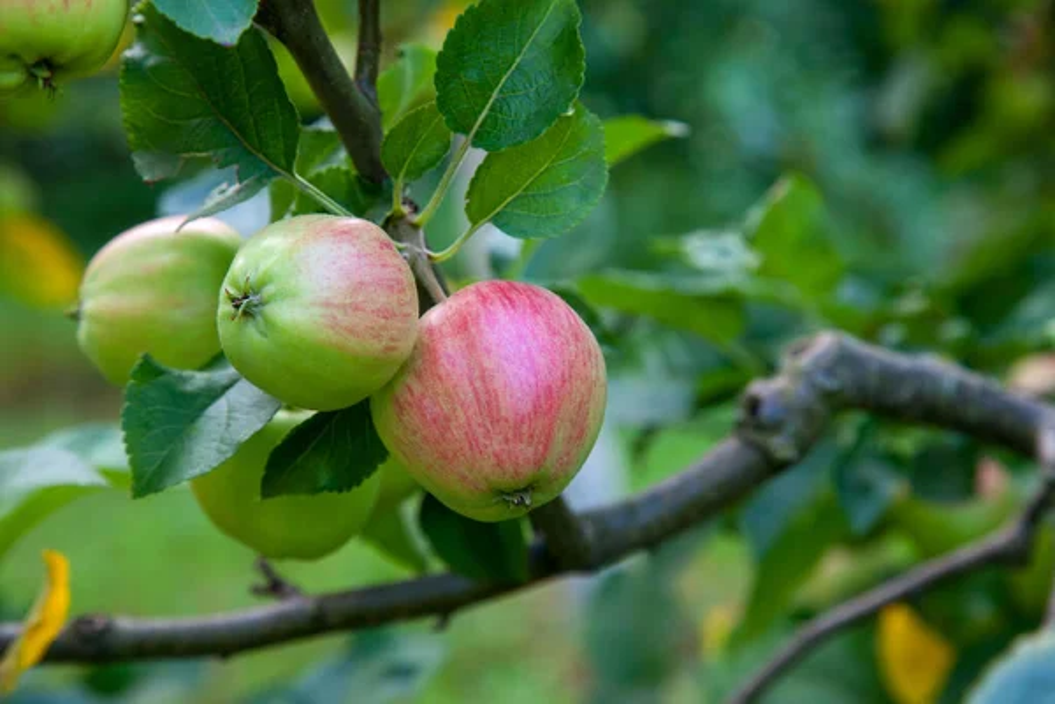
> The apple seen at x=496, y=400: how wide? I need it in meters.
0.069m
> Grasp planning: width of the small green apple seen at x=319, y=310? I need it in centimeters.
5.8cm
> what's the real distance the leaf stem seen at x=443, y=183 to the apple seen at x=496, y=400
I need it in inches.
3.1in
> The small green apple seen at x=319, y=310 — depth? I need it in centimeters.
52.0cm
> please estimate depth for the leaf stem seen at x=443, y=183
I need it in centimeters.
56.4cm
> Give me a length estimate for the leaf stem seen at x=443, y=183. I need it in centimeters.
3.1cm
